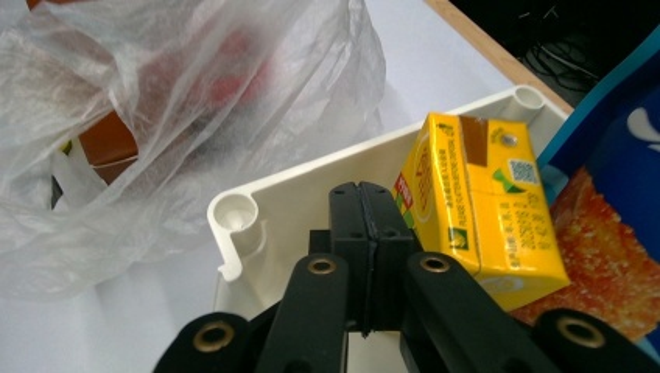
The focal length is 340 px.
Find a blue snack bag and give the pixel.
(623, 156)
Give the pixel coordinates of a yellow drink carton.
(483, 210)
Distance of the plastic bag at (156, 117) from the lens (cm)? Roughly is fine. Write numbers in words.
Thirteen centimetres
Report the depth value at the surface at (528, 202). (Unit: cm) Roughly is fine. Write numbers in words.
Eleven centimetres
Compute the norm of the vector from the surface at (45, 123) to the white tray at (256, 202). (Unit: cm) Roughly is fine. Write numbers in words.
Nine centimetres
What is the distance between the camera and the surface at (324, 292) (cm)? Roughly is fine. Write numbers in words.
Six centimetres
